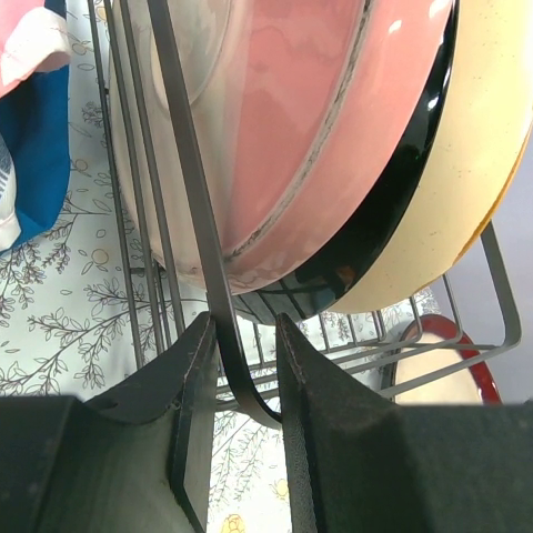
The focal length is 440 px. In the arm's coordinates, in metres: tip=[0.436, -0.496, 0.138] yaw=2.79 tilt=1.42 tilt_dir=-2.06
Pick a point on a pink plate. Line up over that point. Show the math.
Pink plate: at (304, 88)
Going straight down, the gripper lands at: (110, 378)
Error right in the image ≈ -0.032 m (measured parallel to the ground, though from here the point appears right of the landing spot)
Error up in the image ≈ 0.037 m
Image right, in the arm's axes = (cos(yaw), sin(yaw)) = (cos(2.79), sin(2.79)) = (-0.939, 0.344)
Image up, in the arm's axes = (-sin(yaw), cos(yaw)) = (-0.344, -0.939)
Move = error right · image right + error up · image up = -0.032 · (-0.939, 0.344) + 0.037 · (-0.344, -0.939) = (0.017, -0.046) m
New position = tip + move = (0.436, -0.496) + (0.017, -0.046) = (0.453, -0.542) m
Length of the move = √(0.017² + (-0.046)²) = 0.049 m
Lined up before moving (within 0.02 m)? 0.049 ≥ 0.02, so no
